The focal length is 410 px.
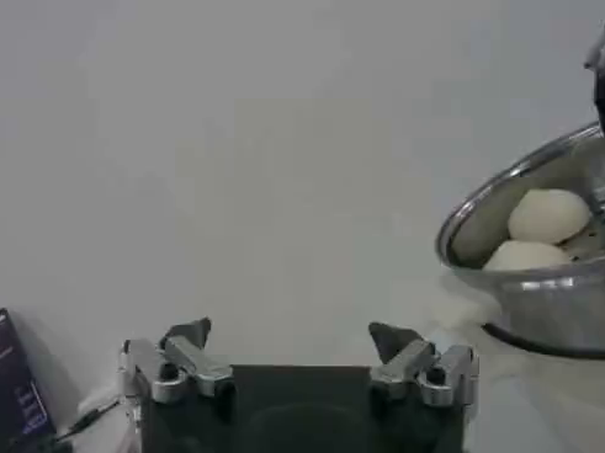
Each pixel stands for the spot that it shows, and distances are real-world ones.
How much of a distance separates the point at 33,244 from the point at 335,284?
1.012 feet

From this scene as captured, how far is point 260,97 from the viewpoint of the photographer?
41.9 cm

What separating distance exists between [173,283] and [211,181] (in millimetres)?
112

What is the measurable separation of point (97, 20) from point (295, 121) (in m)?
0.218

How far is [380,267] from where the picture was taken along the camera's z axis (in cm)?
44.0

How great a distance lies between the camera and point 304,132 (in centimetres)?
42.9

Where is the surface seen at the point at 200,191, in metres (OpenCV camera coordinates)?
(-0.105, -0.036, 0.411)

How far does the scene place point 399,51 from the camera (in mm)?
444

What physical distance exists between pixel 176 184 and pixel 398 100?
251 millimetres

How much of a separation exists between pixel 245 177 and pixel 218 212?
0.045 meters

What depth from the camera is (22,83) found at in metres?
0.378

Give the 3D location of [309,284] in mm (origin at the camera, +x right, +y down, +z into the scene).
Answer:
(7, 62, 431)

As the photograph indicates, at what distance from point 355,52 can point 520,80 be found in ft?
0.612

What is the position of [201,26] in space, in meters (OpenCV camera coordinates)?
(-0.102, -0.202, 0.406)

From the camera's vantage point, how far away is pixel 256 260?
1.387 ft

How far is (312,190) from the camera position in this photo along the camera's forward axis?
432 millimetres

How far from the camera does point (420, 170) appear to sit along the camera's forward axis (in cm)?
44.8

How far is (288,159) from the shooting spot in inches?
16.79
